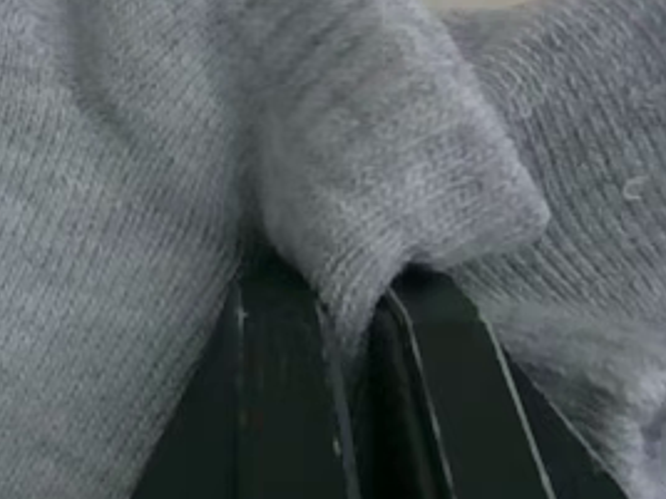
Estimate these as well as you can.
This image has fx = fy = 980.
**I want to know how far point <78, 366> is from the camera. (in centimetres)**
8.5

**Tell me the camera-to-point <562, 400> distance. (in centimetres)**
8.4

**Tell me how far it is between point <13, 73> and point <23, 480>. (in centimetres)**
3.8

